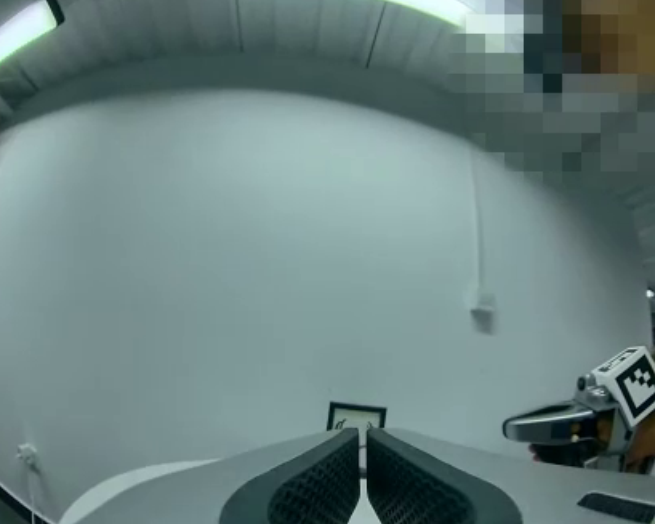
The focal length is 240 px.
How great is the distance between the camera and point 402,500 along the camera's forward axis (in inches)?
2.30

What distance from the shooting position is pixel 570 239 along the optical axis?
1.052m

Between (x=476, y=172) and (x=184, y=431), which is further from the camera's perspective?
(x=476, y=172)

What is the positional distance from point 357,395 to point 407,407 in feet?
0.585

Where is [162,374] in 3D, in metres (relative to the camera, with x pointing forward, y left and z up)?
(0.656, 0.543, -0.335)

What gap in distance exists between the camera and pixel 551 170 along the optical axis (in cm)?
124.0

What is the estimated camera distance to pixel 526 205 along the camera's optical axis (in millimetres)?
1066

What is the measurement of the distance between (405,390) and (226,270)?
0.722m

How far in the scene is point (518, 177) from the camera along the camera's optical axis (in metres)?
1.136

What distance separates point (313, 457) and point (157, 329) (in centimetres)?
86.4

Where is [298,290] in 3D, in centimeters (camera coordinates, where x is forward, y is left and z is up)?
(78.9, 9.5, -9.3)

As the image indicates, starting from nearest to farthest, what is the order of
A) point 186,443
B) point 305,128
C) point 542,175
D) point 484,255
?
point 186,443, point 484,255, point 305,128, point 542,175

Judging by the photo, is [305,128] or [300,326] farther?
[305,128]

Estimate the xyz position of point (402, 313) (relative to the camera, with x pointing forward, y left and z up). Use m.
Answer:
(0.789, -0.258, -0.172)

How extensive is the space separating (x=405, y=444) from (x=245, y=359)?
2.363 feet

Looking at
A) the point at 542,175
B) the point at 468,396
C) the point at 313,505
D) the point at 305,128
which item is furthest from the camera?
the point at 542,175

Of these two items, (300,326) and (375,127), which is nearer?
(300,326)

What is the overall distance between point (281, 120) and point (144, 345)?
1.048 m

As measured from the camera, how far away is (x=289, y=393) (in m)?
0.665

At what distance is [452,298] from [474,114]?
1238mm

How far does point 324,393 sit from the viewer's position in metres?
0.672

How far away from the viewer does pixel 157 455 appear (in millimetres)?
551

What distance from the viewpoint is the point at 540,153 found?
128.0 centimetres
